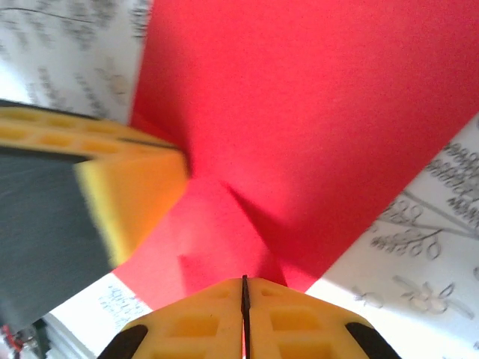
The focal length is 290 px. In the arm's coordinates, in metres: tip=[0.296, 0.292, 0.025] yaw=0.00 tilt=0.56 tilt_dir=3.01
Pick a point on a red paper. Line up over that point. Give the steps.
Red paper: pixel (313, 106)
Where the gripper would land: (267, 264)
Offset right in the image ~ 0.013 m
Offset up in the image ~ 0.057 m
Image right, in the arm's axes = (cos(yaw), sin(yaw)) = (cos(0.00), sin(0.00)) = (1.000, 0.000)
Image up, in the arm's axes = (-sin(yaw), cos(yaw)) = (0.000, 1.000)
Move = offset right * image right + offset up * image up = 0.013 * (1.000, 0.000) + 0.057 * (0.000, 1.000) = (0.013, 0.057) m
New position = tip + move = (0.296, 0.292) + (0.013, 0.057) = (0.309, 0.349) m
Distance to move = sqrt(0.013**2 + 0.057**2) = 0.058 m
Lined up before moving (within 0.02 m)? 0.058 >= 0.02, so no
